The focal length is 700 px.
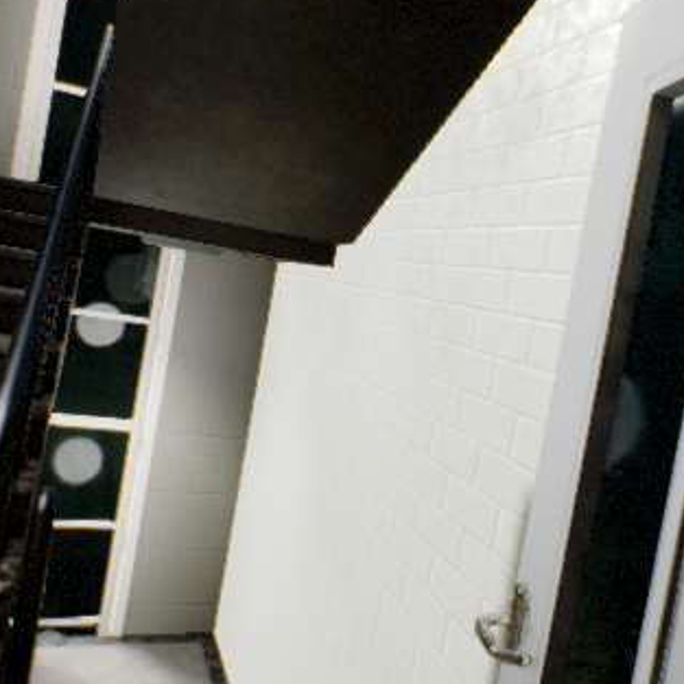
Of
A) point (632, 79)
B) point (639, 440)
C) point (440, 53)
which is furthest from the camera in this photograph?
point (440, 53)

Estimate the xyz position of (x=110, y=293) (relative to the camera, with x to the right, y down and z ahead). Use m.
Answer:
(-1.89, -0.42, 5.96)

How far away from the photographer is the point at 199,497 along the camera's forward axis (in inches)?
246

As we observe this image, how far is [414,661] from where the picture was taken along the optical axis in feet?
9.55

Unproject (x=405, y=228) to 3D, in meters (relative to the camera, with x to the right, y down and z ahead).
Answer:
(0.34, -0.60, 3.60)

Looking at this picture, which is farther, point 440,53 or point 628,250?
point 440,53

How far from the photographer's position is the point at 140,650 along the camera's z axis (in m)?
6.00

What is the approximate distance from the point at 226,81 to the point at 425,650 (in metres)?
2.54

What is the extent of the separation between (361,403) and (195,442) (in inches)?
107

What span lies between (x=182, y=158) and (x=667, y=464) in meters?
3.15

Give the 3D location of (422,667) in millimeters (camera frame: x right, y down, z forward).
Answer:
(336, 1297, 2835)

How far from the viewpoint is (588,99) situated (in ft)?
7.43

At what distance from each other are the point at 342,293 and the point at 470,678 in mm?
2478

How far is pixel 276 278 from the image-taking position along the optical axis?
242 inches

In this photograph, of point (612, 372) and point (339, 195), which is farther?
point (339, 195)

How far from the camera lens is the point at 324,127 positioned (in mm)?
3356

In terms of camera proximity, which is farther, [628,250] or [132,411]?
[132,411]

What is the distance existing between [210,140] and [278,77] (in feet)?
1.85

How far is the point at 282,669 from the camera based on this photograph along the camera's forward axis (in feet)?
14.7

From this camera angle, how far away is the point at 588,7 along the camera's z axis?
7.65 feet

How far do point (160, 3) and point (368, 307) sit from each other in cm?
187

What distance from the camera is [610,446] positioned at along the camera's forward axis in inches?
41.6

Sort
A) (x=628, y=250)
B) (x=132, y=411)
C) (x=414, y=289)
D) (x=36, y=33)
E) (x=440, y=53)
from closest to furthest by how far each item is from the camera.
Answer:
(x=628, y=250), (x=440, y=53), (x=414, y=289), (x=36, y=33), (x=132, y=411)
